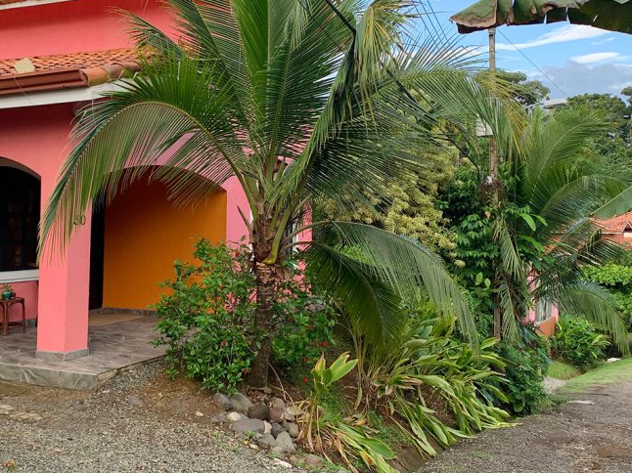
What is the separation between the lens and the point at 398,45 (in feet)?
21.3

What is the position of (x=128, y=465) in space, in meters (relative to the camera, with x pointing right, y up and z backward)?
(-1.56, -1.90, -6.04)

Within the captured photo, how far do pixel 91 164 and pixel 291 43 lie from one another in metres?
2.11

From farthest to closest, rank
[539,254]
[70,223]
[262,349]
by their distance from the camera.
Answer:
[539,254] → [262,349] → [70,223]

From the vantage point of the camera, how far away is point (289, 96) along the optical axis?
22.2ft

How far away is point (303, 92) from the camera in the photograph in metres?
6.77

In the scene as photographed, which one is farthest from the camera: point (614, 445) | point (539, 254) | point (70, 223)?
point (539, 254)

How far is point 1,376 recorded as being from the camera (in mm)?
8212

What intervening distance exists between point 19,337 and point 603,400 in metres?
10.9

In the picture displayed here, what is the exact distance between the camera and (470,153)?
12.1 meters

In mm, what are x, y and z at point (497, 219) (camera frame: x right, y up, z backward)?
(2933, 287, -11854)

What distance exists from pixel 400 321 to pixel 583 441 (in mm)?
4034

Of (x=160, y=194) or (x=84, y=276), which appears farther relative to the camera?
(x=160, y=194)

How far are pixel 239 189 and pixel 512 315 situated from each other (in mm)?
5017

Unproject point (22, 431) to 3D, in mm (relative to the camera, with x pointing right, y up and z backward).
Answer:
(-2659, -1761, -6526)

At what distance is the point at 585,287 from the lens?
1477cm

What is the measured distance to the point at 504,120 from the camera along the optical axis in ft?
27.0

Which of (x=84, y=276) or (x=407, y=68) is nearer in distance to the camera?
(x=407, y=68)

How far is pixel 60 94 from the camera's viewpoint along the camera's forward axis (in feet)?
25.8

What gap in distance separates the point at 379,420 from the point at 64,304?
4.03 m

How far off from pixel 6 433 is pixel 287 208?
132 inches

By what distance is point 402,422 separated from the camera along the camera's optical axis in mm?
9477
